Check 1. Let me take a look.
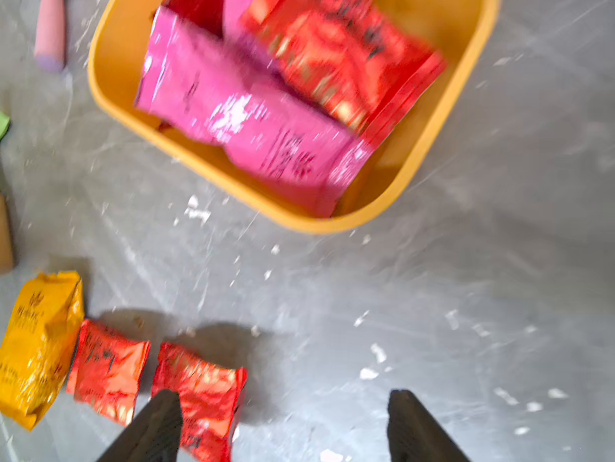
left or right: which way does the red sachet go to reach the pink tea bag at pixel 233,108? Left.
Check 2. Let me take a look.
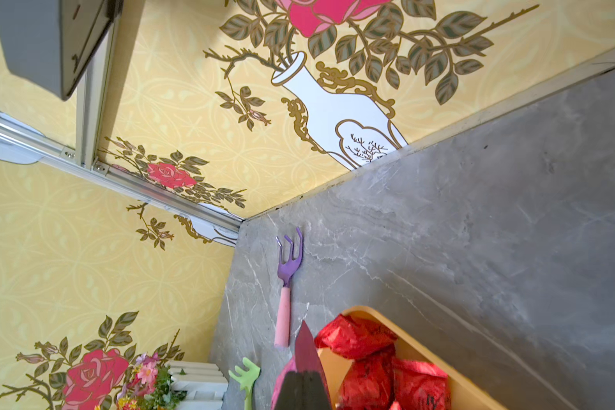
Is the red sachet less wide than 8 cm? Yes.
